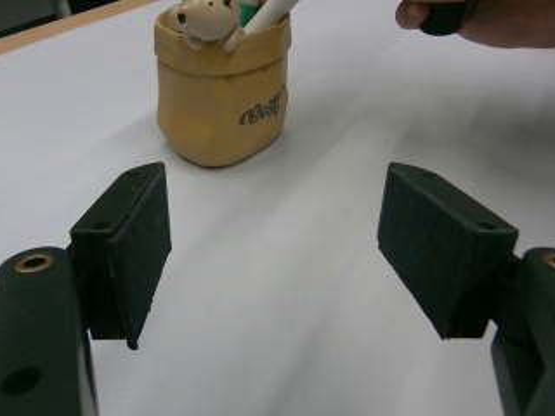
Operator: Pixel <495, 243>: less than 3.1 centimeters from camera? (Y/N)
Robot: N
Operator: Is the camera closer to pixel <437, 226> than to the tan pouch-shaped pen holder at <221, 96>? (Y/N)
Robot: Y
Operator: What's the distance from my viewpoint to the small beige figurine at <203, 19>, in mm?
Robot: Roughly 167 millimeters
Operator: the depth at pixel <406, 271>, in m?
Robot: Roughly 0.096 meters
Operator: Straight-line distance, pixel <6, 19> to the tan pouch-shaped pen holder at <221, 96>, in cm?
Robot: Roughly 178.1 centimeters
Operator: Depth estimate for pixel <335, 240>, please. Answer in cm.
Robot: Roughly 19.9 centimeters
